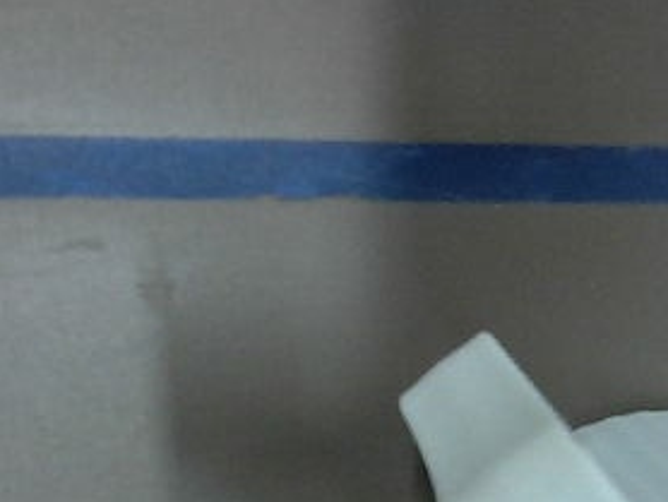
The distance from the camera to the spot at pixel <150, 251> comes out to 18.8 centimeters.
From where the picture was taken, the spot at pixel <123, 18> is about 18.2 centimeters away.
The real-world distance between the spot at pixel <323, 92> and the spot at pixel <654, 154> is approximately 5.8 centimeters.
